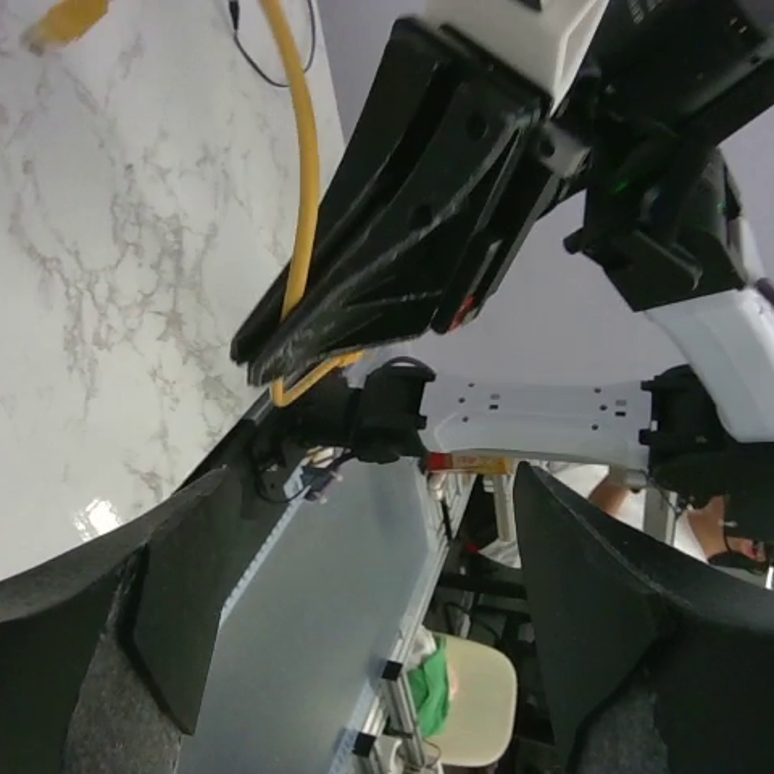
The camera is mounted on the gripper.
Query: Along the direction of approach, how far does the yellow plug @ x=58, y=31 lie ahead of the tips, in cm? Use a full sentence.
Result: The axial distance from the jaws to the yellow plug @ x=58, y=31 is 31.7 cm.
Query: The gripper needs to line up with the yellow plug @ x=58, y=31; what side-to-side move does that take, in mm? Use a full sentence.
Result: The lateral move that lines the hand up with the yellow plug @ x=58, y=31 is 187 mm left.
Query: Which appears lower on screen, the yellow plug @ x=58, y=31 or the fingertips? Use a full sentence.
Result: In the photo, the fingertips appear lower than the yellow plug @ x=58, y=31.
